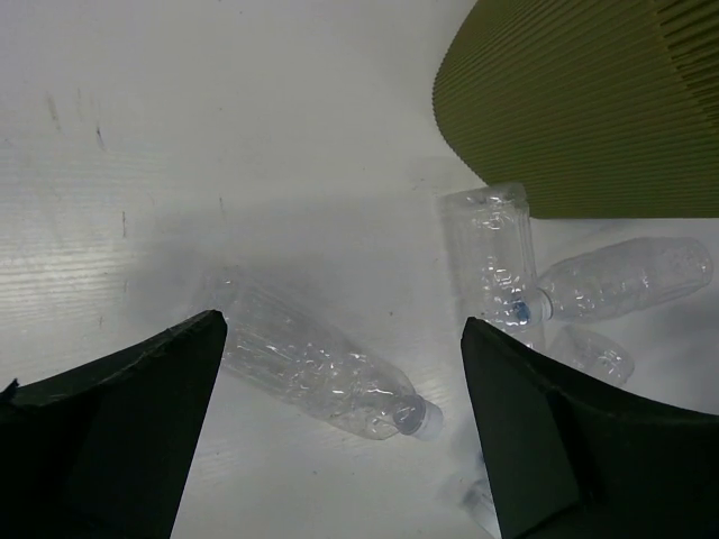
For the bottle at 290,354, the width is 6.7 cm.
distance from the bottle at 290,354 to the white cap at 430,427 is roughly 13.2 cm
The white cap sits 36.4 cm from the camera.
